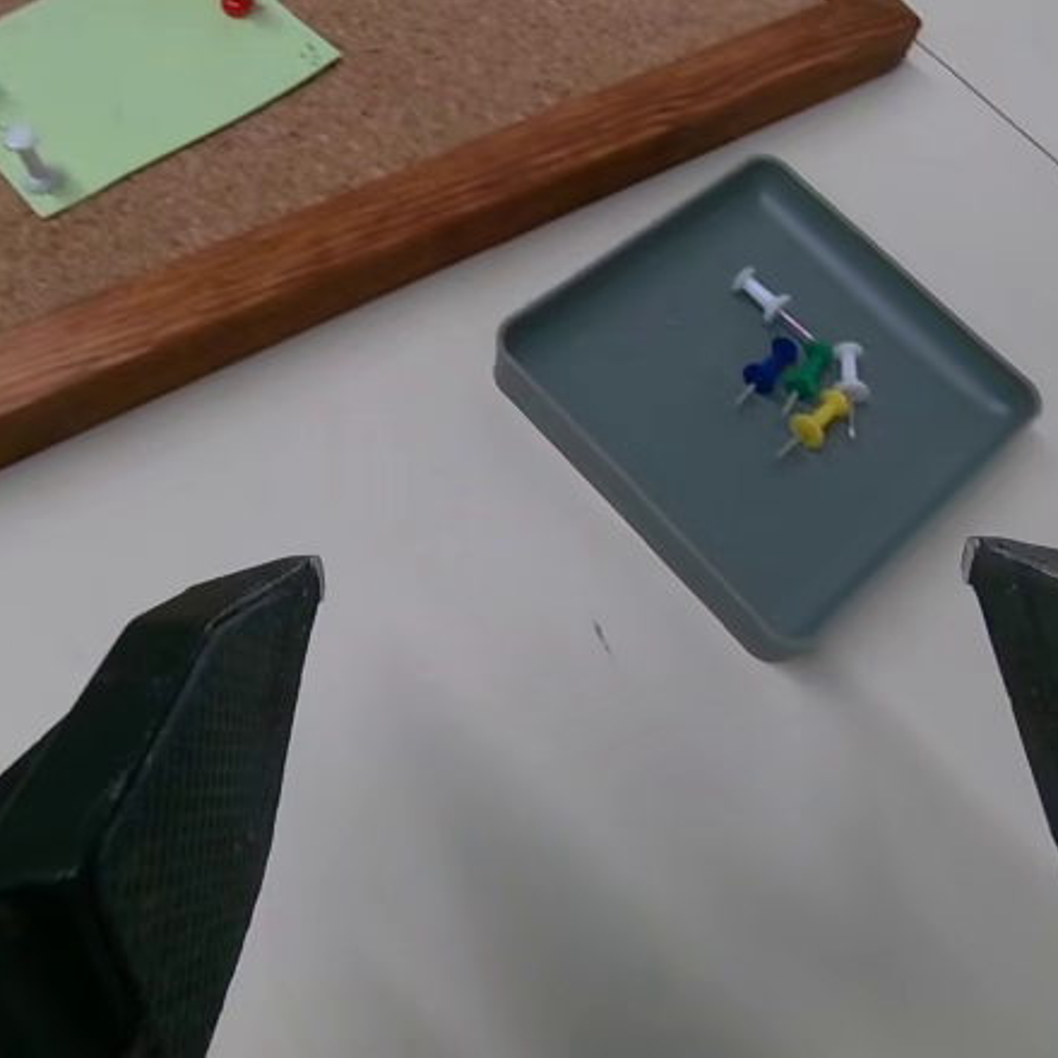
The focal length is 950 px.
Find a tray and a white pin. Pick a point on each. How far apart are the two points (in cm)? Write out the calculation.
Tray: pixel (621, 361), depth ~ 21.0 cm
White pin: pixel (44, 179), depth ~ 19.5 cm
Difference in the image plane ~ 12.7 cm
Depth difference = 21.0 - 19.5 = 1.5 cm
Total distance = sqrt(difference in the image plane**2 + depth difference**2) = sqrt(12.7**2 + 1.5**2) = 12.8 cm
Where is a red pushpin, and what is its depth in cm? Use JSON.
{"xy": [236, 1], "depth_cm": 22.1}
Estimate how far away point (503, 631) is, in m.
0.186
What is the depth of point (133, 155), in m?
0.202
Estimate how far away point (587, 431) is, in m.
0.202
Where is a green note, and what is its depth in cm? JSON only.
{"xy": [123, 66], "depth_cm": 21.1}
